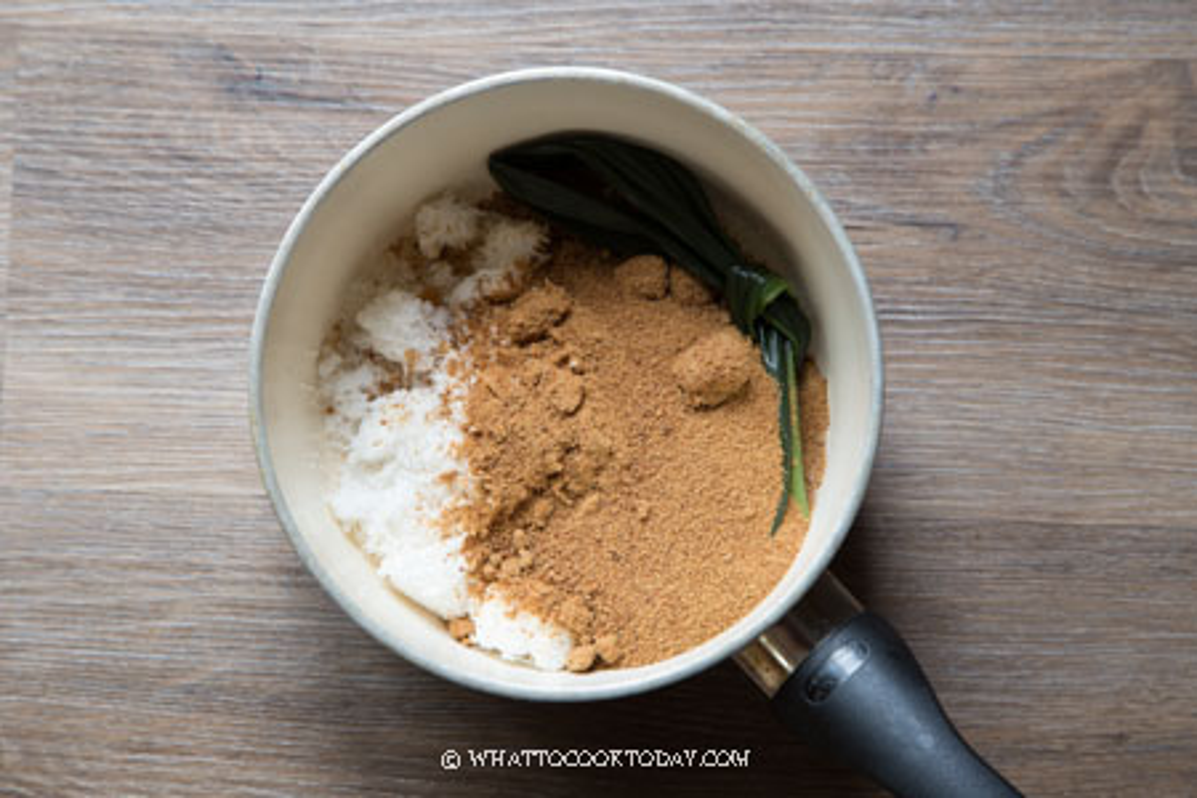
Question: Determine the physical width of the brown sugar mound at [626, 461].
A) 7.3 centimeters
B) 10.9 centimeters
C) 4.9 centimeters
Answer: B) 10.9 centimeters

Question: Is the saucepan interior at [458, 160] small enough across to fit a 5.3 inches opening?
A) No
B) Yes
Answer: A) No

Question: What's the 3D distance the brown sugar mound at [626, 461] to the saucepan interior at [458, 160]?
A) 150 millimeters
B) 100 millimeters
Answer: B) 100 millimeters

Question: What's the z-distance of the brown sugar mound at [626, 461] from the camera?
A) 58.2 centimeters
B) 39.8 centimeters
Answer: B) 39.8 centimeters

